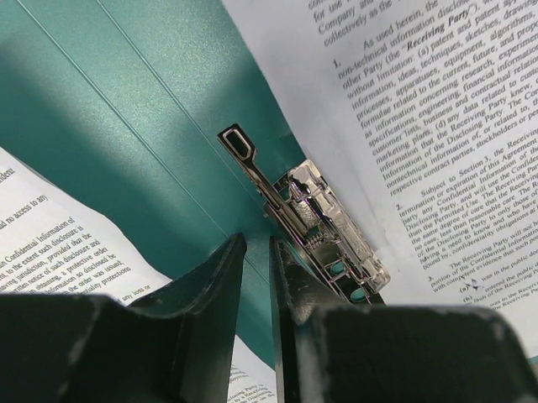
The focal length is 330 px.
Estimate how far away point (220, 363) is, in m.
0.09
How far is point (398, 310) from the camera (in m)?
0.03
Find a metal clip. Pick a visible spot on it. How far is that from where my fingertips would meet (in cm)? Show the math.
Where the fingertips would meet: at (254, 242), depth ≈ 14.9 cm
Metal clip: at (303, 205), depth ≈ 14.4 cm
Ahead = object depth − fingertip depth = 14.4 − 14.9 = -0.5 cm
Right of the fingertips ≈ 2.2 cm
Down from the fingertips ≈ -1.7 cm
Straight-line distance = √(ahead² + right² + down²) = √((-0.5)² + 2.2² + (-1.7)²) = 2.8 cm
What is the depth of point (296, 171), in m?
0.13
